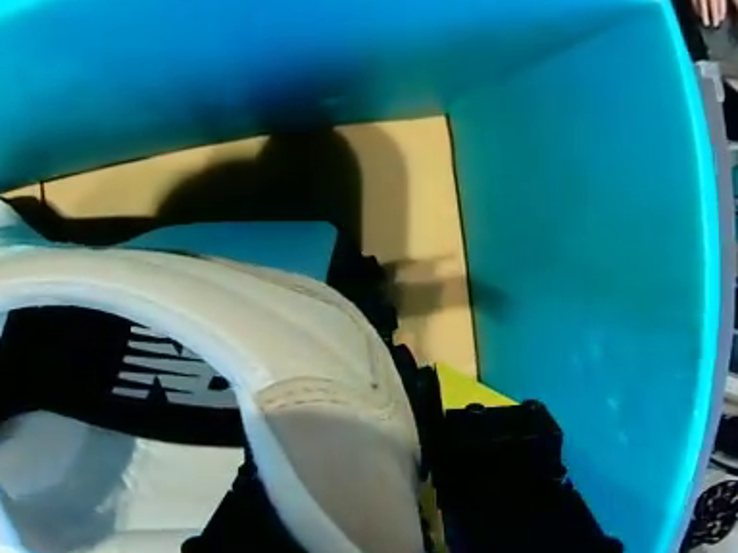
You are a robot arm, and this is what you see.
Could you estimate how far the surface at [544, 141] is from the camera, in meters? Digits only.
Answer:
0.121
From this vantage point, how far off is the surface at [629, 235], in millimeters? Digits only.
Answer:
95
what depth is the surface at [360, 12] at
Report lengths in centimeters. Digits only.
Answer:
7.0
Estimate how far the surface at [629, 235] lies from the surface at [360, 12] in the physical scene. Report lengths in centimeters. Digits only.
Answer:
9.0
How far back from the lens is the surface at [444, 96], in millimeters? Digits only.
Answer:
153
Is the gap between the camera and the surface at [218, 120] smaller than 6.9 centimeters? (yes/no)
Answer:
no
